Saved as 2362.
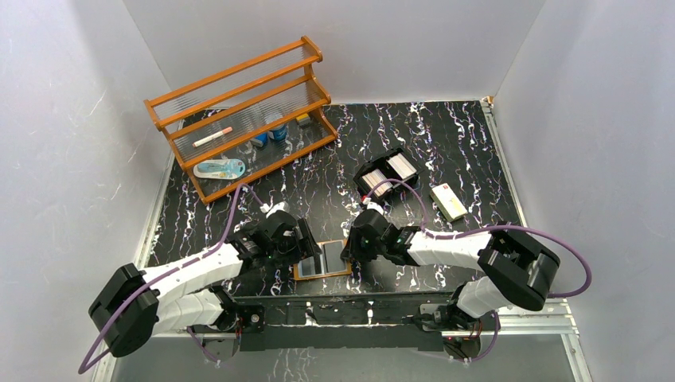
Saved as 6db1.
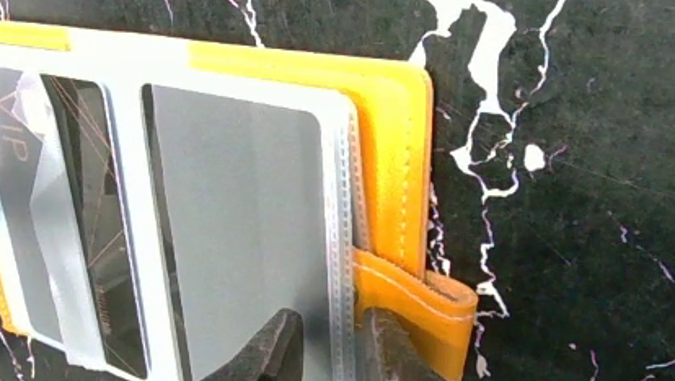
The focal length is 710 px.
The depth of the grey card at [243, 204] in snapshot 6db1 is 6 inches.
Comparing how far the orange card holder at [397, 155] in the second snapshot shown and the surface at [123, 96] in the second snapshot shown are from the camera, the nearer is the orange card holder at [397, 155] in the second snapshot shown.
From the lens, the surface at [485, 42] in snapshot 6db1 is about 5 inches away.
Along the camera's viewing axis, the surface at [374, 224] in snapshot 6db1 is 6 inches out.
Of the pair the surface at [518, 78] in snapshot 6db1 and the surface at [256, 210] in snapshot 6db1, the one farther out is the surface at [256, 210] in snapshot 6db1.
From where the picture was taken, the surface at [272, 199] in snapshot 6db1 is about 6 inches away.
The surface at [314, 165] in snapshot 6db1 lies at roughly 6 inches from the camera.
